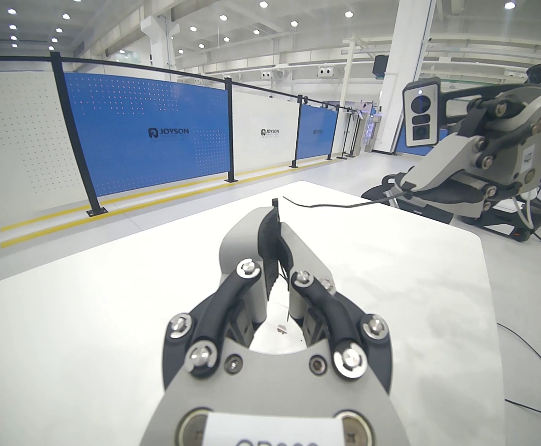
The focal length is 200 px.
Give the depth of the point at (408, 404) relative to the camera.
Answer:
Looks like 0.6 ft.
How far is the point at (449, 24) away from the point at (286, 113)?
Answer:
Estimated: 18.0 ft.
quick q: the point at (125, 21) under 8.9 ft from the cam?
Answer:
no
